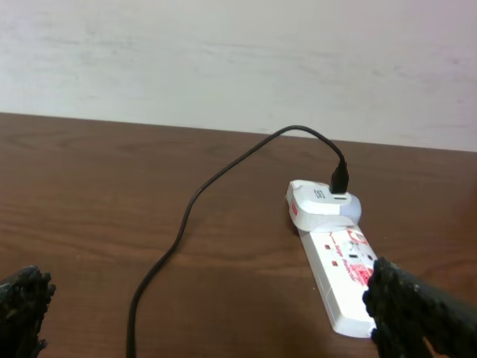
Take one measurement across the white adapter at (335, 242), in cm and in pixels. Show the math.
Physical size ≈ 15.6 cm
Endpoints: (316, 182), (367, 336)
Size in the image = √((367 − 316)² + (336 − 182)²) = 162 px
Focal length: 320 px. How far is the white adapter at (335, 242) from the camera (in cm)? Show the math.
Distance from the camera = focal length × physical size / size in the image = 320 × 15.6 / 162 = 30.8 cm
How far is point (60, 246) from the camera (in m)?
0.331
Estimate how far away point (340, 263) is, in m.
0.296
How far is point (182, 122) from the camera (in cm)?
61.3
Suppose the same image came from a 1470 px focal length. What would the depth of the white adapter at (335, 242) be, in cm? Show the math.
Distance from the camera = focal length × physical size / size in the image = 1470 × 15.6 / 162 = 141.6 cm
